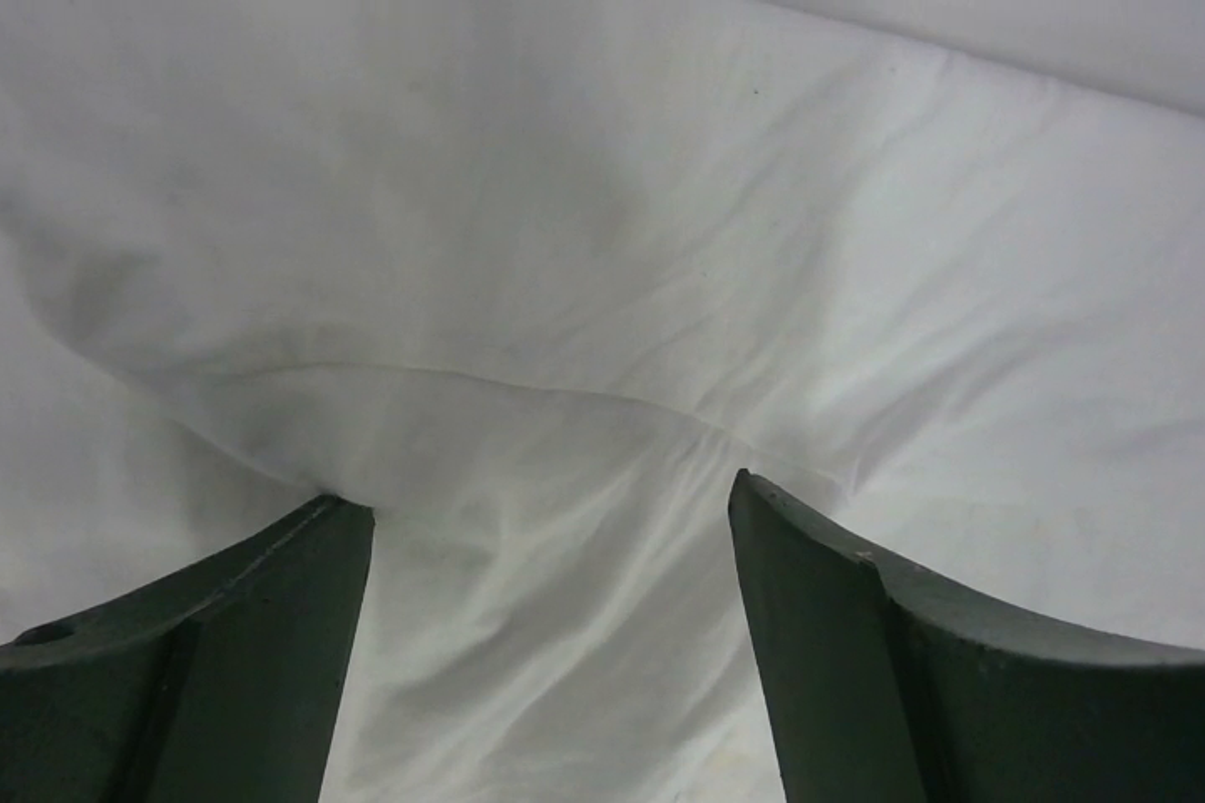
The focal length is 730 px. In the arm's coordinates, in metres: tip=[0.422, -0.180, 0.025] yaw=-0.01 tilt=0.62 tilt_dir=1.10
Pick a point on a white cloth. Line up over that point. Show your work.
White cloth: pixel (521, 260)
Going straight down, the gripper lands at: (540, 478)
Offset right in the picture: about -0.002 m
Offset up in the picture: about 0.047 m
Picture right, in the arm's axes = (cos(yaw), sin(yaw)) = (cos(-0.01), sin(-0.01)) = (1.000, -0.010)
Picture up, in the arm's axes = (-sin(yaw), cos(yaw)) = (0.010, 1.000)
Move = offset right * picture right + offset up * picture up = -0.002 * (1.000, -0.010) + 0.047 * (0.010, 1.000) = (-0.002, 0.047) m
Target = tip + move = (0.422, -0.180) + (-0.002, 0.047) = (0.420, -0.133) m
Distance to move = sqrt((-0.002)^2 + 0.047^2) = 0.047 m
Lined up before moving (within 0.02 m)? 0.047 >= 0.02, so no
